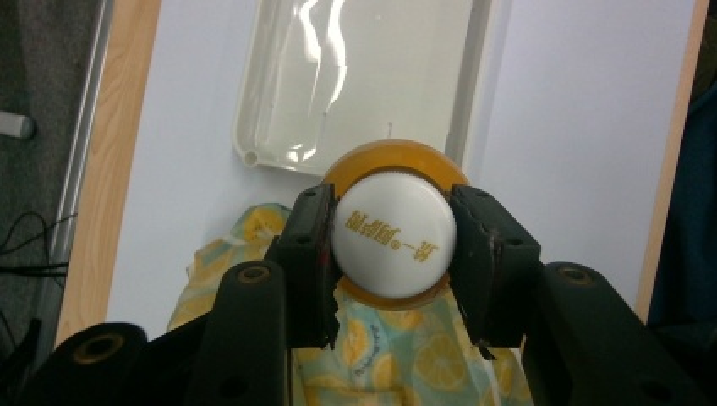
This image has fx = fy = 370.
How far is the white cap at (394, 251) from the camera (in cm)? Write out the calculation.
Real size ≈ 3.1 cm
Edges: (394, 173), (394, 298)
Size in the image = 298 - 173 = 125 px
Distance = focal length · real size / size in the image = 370 · 3.1 / 125 = 9.2 cm
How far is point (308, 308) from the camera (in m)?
0.078
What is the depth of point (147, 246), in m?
0.382
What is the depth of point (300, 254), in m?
0.076
